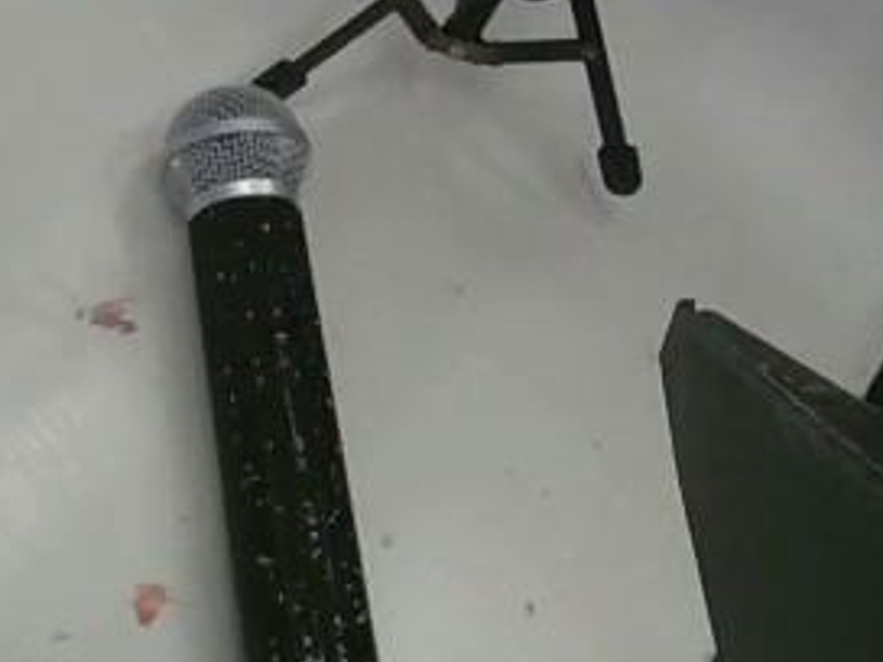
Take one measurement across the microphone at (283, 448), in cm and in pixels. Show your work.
True size ~ 3.7 cm
Endpoints: (218, 457), (337, 441)
Size in the image = sqrt((337 - 218)**2 + (457 - 441)**2) = 120 px
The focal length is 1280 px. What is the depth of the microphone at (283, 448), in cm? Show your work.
Distance from the camera = focal length * true size / size in the image = 1280 * 3.7 / 120 = 39.5 cm
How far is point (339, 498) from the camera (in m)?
0.388
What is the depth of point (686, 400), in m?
0.141
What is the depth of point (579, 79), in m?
0.587
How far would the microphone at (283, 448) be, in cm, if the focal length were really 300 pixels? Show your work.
Distance from the camera = focal length * true size / size in the image = 300 * 3.7 / 120 = 9.2 cm
